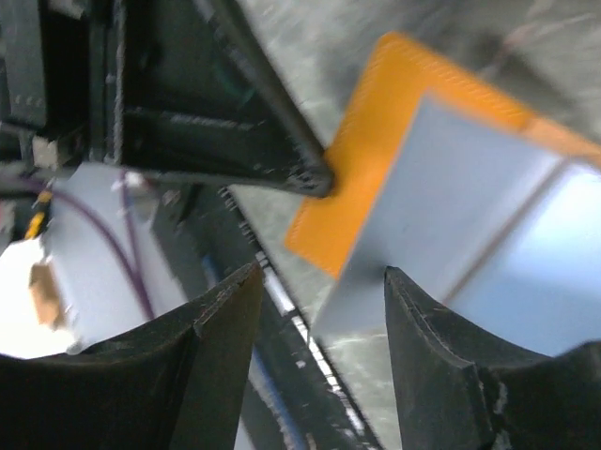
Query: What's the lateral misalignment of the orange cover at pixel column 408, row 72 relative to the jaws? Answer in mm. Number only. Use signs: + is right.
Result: 31
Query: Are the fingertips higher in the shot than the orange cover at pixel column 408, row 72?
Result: no
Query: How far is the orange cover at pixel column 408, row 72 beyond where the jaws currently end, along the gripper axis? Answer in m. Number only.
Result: 0.052
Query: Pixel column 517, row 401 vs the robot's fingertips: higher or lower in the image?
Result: lower
